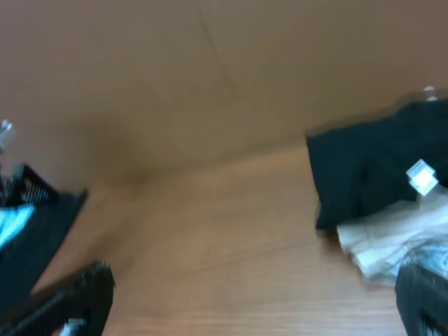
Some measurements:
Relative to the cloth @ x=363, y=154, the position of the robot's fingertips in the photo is lower.
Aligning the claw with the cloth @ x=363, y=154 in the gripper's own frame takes 16.4 centimetres to the right and 10.3 centimetres down.
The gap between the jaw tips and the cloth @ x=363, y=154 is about 40.6 centimetres.
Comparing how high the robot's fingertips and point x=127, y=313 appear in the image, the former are higher.
